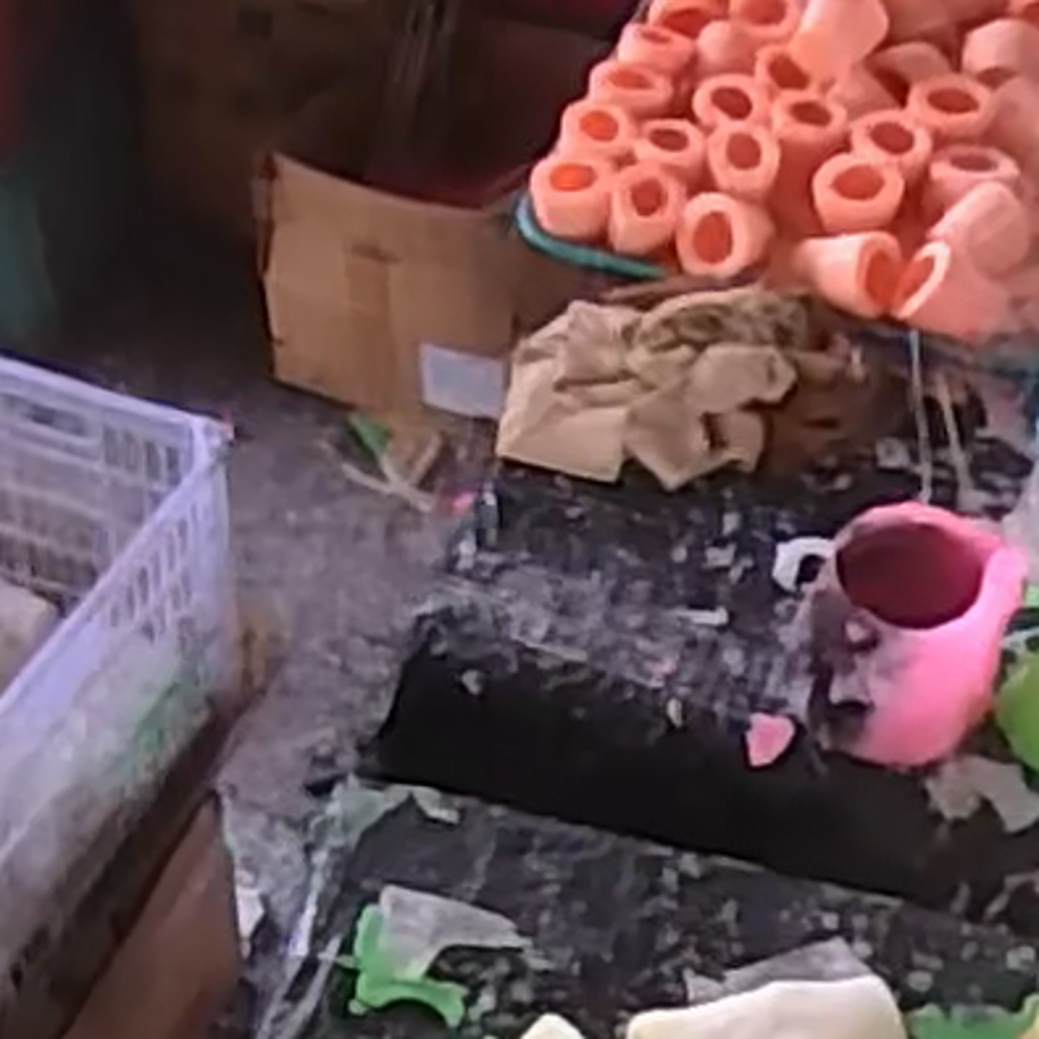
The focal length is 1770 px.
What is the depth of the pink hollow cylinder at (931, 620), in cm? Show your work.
Edges: (918, 502), (918, 771)
Physical span ~ 13.2 cm
Span in pixels = 771 - 502 = 269 px
Depth = focal length * physical span / span in pixels = 1770 * 13.2 / 269 = 86.9 cm
